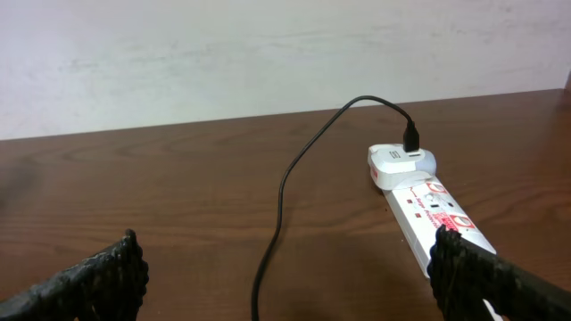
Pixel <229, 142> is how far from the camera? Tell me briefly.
It's about 53.9 centimetres away.
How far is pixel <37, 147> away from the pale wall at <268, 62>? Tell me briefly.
Looks like 52.9 centimetres.
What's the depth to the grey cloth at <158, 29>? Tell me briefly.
I don't see a grey cloth.
